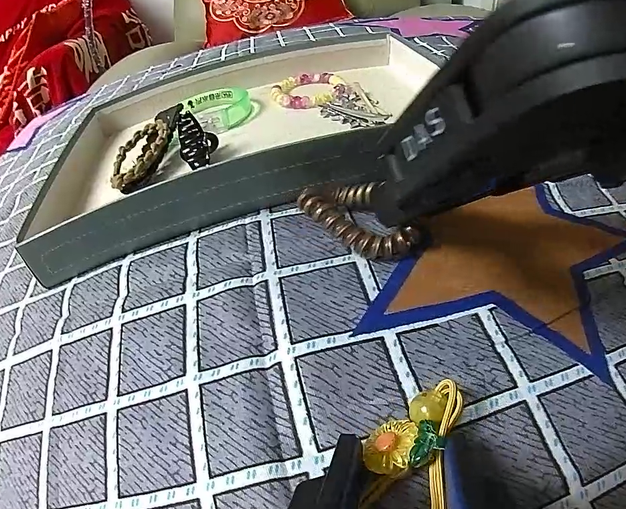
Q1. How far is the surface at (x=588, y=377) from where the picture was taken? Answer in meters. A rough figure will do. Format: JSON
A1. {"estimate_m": 0.12}

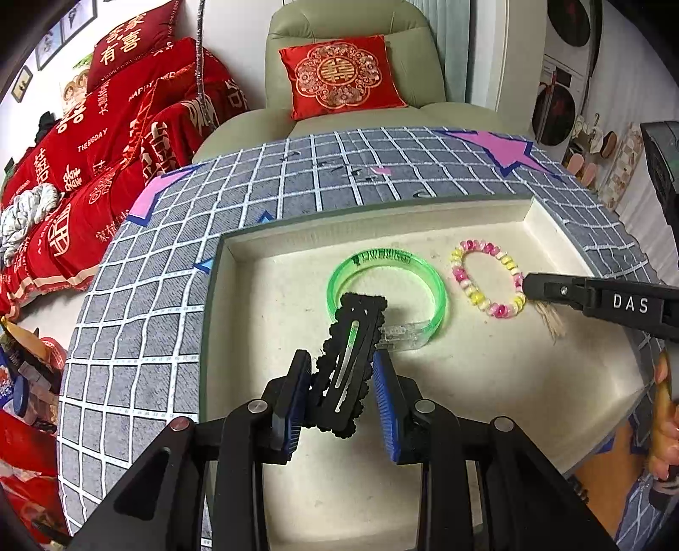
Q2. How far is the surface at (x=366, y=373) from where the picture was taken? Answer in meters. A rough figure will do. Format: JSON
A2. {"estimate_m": 0.12}

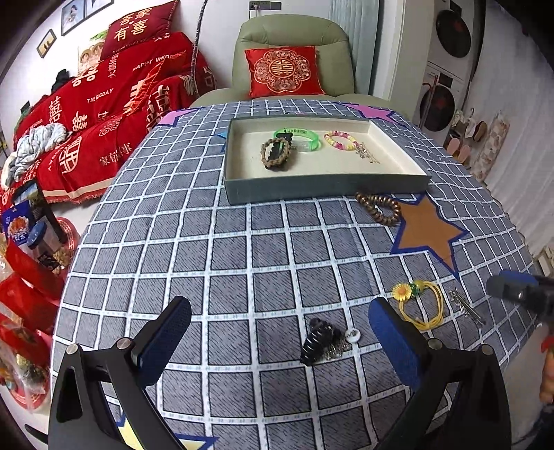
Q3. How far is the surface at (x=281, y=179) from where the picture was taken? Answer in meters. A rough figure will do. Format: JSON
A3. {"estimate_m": 0.22}

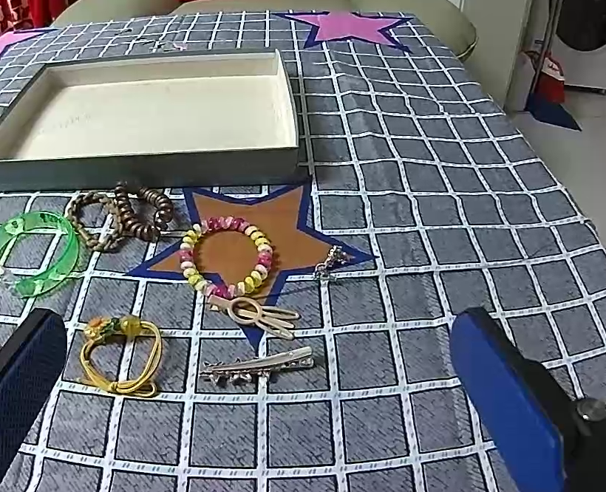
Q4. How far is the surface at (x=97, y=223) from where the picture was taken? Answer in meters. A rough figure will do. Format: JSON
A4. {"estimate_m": 0.32}

